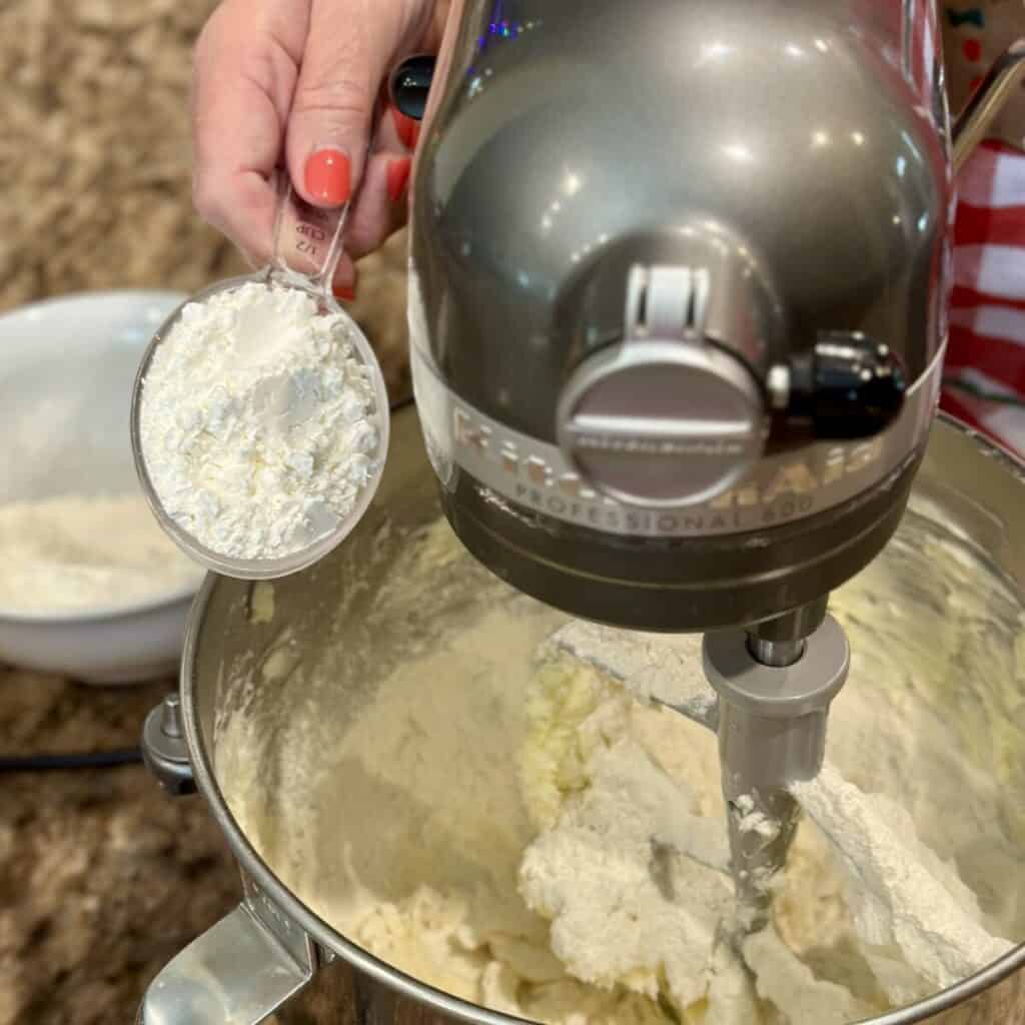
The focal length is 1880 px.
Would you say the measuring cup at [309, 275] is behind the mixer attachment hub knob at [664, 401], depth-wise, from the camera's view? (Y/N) Y
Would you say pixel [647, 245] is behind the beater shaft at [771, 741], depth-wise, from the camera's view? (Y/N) N
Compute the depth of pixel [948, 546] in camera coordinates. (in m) 0.769 m.
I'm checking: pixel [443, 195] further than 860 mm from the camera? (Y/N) N
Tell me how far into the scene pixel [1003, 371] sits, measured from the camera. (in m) Estimated at 0.835 m.
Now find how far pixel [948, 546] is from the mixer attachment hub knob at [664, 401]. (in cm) approx 36.7 cm
